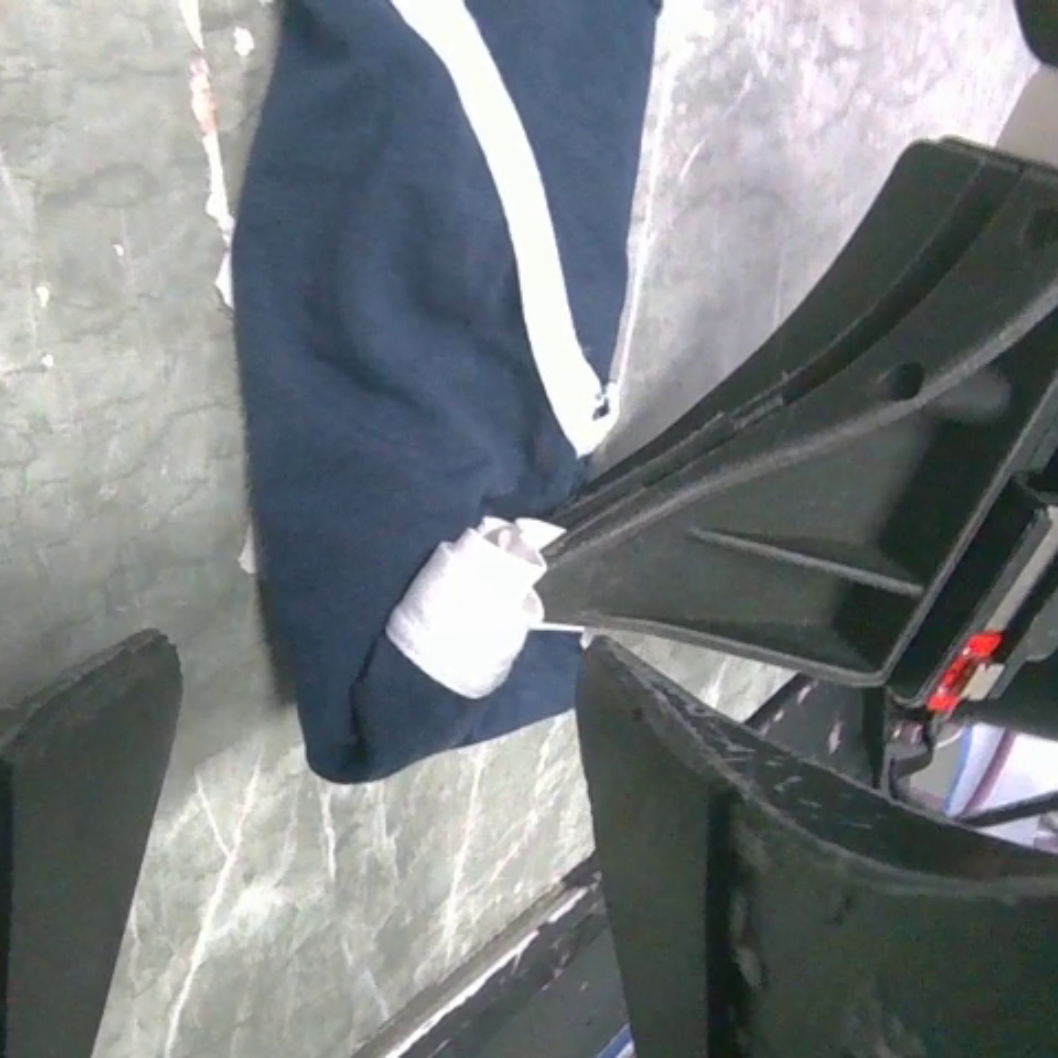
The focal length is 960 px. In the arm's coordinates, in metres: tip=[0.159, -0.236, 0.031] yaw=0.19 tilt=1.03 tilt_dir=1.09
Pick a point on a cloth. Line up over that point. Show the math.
Cloth: pixel (428, 402)
Where the gripper would land: (287, 625)
Error right in the picture: about 0.022 m
Error up in the picture: about 0.037 m
Picture right, in the arm's axes = (cos(yaw), sin(yaw)) = (cos(0.19), sin(0.19)) = (0.982, 0.189)
Picture up, in the arm's axes = (-sin(yaw), cos(yaw)) = (-0.189, 0.982)
Move = error right * picture right + error up * picture up = 0.022 * (0.982, 0.189) + 0.037 * (-0.189, 0.982) = (0.015, 0.040) m
Target = tip + move = (0.159, -0.236) + (0.015, 0.040) = (0.174, -0.196) m
Distance to move = sqrt(0.015^2 + 0.040^2) = 0.043 m
Lined up to begin with (within 0.02 m)? 0.043 >= 0.02, so no
